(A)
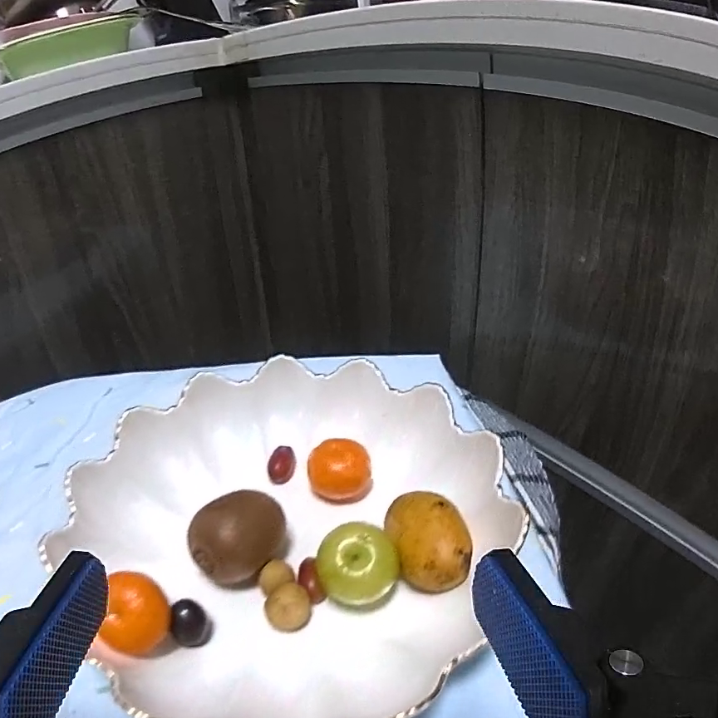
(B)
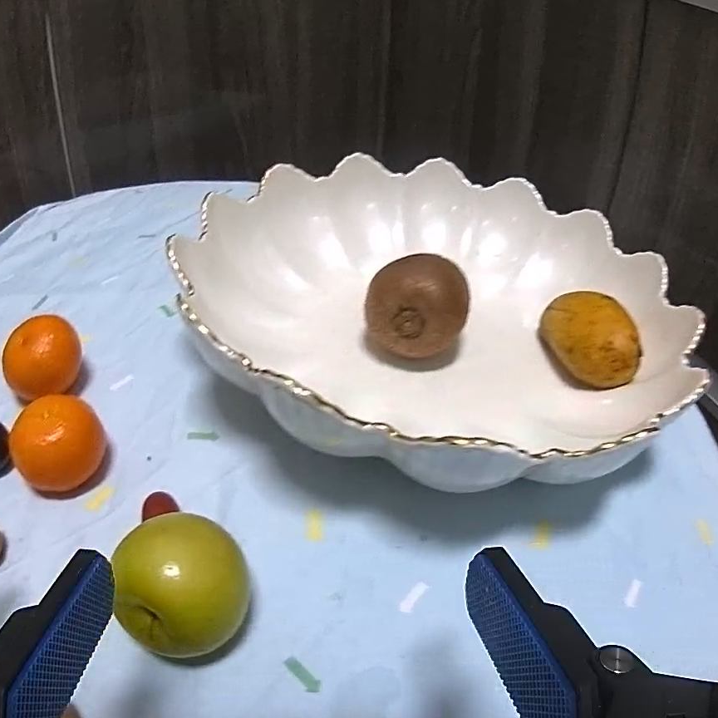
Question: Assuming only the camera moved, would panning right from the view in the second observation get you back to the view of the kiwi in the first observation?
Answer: yes

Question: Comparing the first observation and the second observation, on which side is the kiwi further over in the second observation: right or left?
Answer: right

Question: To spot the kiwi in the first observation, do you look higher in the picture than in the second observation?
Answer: no

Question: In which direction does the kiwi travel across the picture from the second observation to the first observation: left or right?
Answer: left

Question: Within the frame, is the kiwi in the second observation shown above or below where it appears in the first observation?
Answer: above

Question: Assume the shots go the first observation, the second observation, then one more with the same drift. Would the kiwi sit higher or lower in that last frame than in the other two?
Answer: higher

